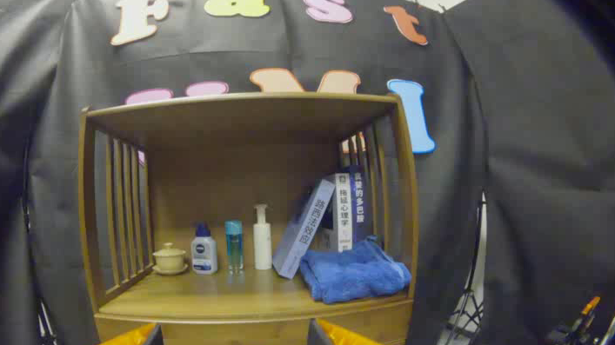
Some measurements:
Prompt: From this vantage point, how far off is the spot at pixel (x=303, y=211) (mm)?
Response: Approximately 646 millimetres.

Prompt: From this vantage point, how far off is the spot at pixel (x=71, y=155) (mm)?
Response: Approximately 617 millimetres.

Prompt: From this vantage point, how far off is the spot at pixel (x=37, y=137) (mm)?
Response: Approximately 547 millimetres.

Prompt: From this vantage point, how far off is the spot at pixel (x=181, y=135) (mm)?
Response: Approximately 586 millimetres.

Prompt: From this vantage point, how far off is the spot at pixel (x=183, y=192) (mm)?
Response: Approximately 711 millimetres.

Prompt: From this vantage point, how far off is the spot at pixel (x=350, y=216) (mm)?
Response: Approximately 620 millimetres.

